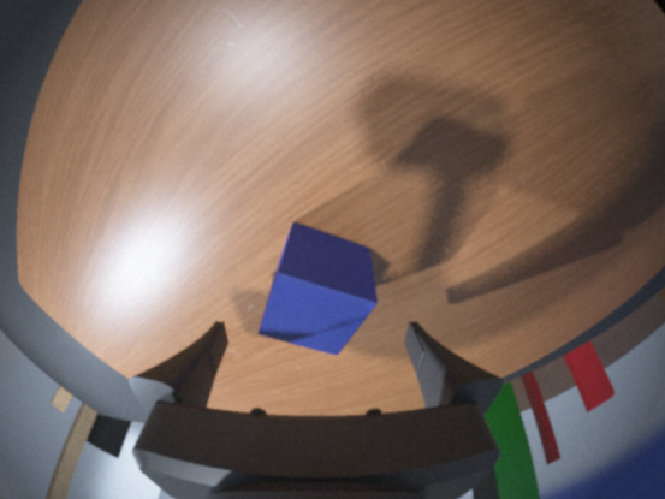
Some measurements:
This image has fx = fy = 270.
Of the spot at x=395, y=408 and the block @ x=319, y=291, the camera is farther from the spot at x=395, y=408.
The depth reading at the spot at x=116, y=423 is 109.2 centimetres.
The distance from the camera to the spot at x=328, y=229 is 11.3 centimetres.
